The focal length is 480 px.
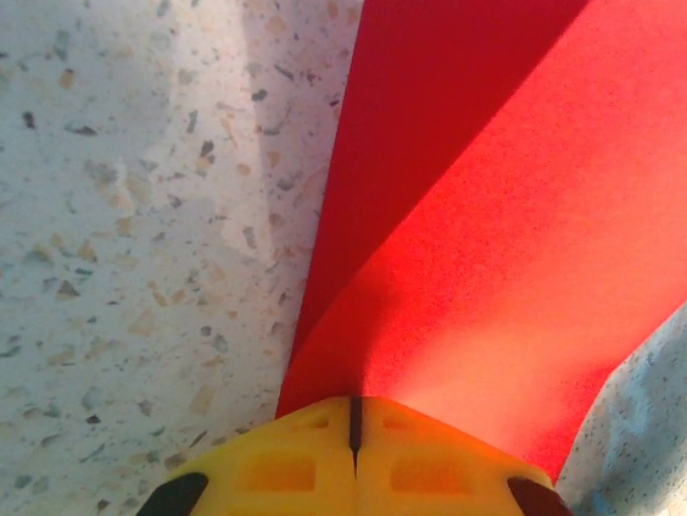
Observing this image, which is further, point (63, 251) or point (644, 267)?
point (644, 267)

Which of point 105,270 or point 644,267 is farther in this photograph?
point 644,267

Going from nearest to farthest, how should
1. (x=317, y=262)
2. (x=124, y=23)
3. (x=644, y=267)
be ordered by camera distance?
(x=124, y=23) → (x=317, y=262) → (x=644, y=267)

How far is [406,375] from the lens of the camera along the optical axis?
0.090 m

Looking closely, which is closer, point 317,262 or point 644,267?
point 317,262

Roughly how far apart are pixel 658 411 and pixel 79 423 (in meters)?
0.189

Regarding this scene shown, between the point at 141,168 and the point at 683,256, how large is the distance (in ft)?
0.397

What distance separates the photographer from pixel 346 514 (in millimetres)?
56

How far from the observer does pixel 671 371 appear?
0.167 metres

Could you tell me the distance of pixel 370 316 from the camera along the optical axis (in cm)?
8.0

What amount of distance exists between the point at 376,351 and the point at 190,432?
34mm

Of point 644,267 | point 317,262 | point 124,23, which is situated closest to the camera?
point 124,23

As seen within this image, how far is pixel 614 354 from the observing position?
0.394 ft

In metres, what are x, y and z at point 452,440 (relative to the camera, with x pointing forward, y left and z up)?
(0.071, -0.016, -0.027)

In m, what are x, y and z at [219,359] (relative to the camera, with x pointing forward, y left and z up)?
(0.076, 0.020, -0.016)

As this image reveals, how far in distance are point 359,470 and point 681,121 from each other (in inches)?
3.45

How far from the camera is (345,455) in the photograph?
0.223 feet

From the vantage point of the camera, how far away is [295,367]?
3.28 inches

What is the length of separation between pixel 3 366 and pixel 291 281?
4.1 cm

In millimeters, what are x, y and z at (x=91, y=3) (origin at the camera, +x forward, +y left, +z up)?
(54, 29, 29)

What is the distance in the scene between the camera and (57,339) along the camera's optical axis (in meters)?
0.064

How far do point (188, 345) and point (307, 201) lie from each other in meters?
0.029

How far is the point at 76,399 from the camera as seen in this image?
67mm
